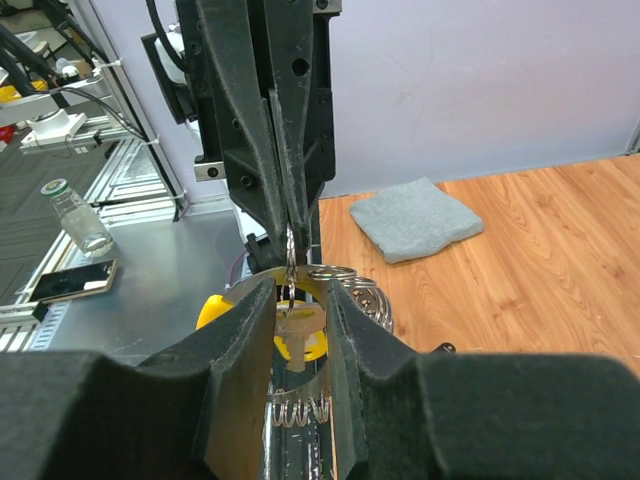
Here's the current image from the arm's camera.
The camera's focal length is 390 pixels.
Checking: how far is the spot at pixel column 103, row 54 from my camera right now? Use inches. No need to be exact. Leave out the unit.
26
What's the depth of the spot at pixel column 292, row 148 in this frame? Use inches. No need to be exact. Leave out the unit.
6
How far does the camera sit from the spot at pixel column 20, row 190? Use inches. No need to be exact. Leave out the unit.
108
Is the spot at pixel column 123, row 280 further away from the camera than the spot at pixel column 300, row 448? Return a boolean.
True
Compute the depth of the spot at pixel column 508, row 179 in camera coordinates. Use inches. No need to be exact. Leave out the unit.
32
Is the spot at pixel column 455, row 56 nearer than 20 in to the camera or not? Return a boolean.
False
